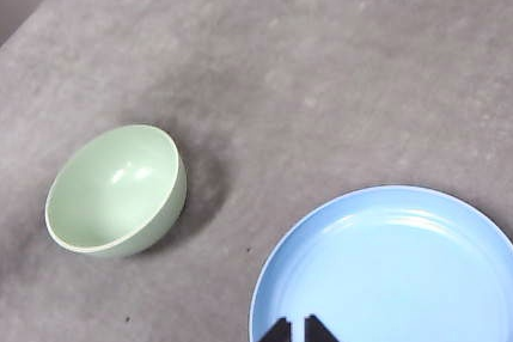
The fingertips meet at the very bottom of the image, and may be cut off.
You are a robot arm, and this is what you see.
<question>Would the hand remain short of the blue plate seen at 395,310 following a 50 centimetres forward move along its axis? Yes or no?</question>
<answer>No.</answer>
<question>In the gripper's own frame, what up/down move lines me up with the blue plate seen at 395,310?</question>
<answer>14.6 centimetres down.</answer>
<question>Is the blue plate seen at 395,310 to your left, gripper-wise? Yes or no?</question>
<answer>No.</answer>
